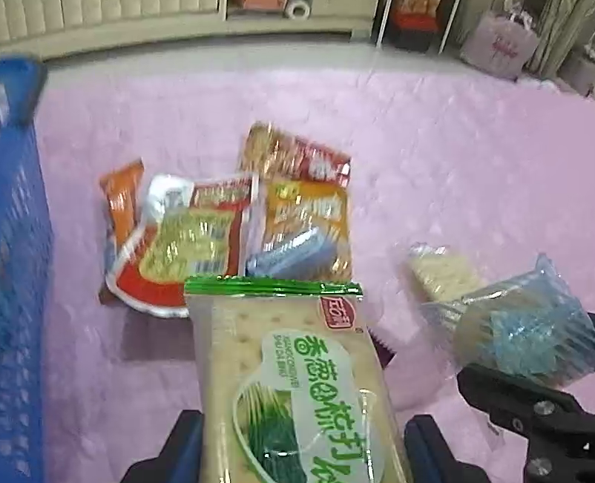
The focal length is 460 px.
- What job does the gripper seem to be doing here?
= Picking up packaged snacks
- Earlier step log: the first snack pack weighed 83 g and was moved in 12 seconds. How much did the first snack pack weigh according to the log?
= The first snack pack weighed 83 g.
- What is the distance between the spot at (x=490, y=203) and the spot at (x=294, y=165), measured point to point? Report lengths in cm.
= 18.9
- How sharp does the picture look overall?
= Somewhat blurry and grainy
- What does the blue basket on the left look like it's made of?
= It looks like it's made of plastic.
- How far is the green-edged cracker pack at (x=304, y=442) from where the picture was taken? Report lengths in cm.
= 11.1
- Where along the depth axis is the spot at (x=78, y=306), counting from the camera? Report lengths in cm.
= 27.6
